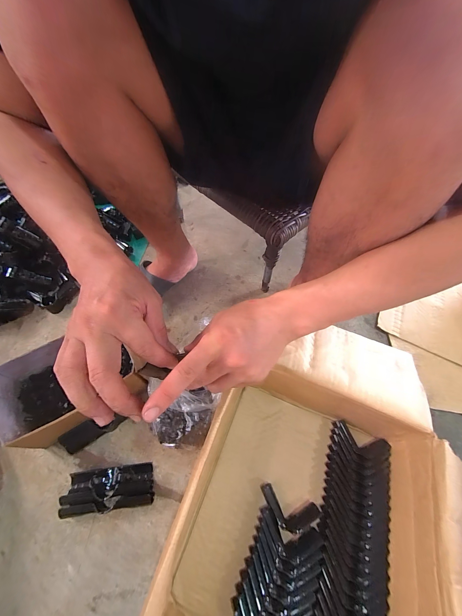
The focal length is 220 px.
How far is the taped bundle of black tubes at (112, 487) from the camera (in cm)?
35.5
